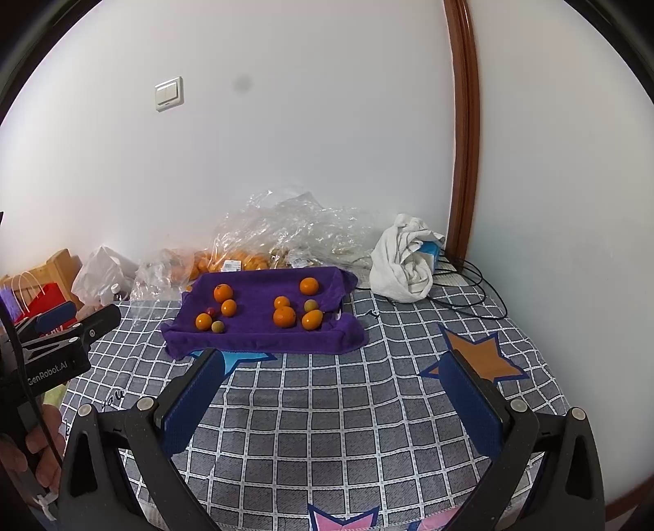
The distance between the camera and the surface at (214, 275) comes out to 0.555 meters.
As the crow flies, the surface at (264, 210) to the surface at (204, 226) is 0.193 meters.
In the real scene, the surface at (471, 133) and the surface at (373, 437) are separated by 0.718 meters, point to point.
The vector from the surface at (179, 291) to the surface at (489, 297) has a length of 0.747 meters.
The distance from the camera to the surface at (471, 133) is 0.519 meters.
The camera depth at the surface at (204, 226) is 0.651 meters.
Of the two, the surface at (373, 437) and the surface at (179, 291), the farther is the surface at (179, 291).
